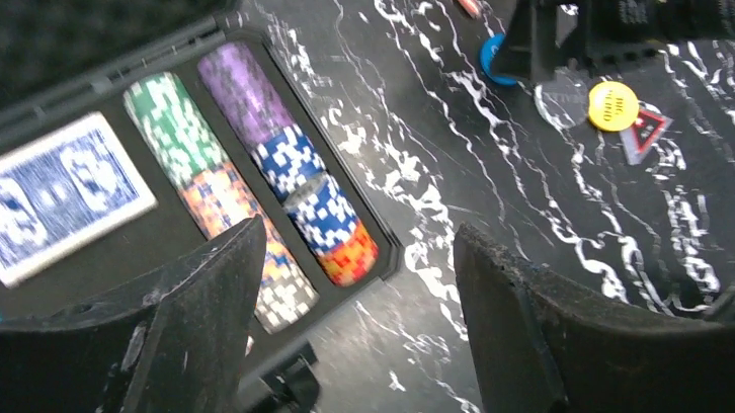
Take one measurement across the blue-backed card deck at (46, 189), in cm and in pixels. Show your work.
True span ~ 6.9 cm
Endpoints: (23, 147), (79, 248)
Apparent span = sqrt((79 - 23)**2 + (248 - 147)**2) = 115 px
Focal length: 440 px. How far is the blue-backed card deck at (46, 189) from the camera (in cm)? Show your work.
Depth = focal length * true span / apparent span = 440 * 6.9 / 115 = 26.4 cm
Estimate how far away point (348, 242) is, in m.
0.29
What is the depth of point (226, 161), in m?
0.28
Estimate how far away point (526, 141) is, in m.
0.41
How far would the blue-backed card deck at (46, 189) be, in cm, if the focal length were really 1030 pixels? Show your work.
Depth = focal length * true span / apparent span = 1030 * 6.9 / 115 = 61.8 cm
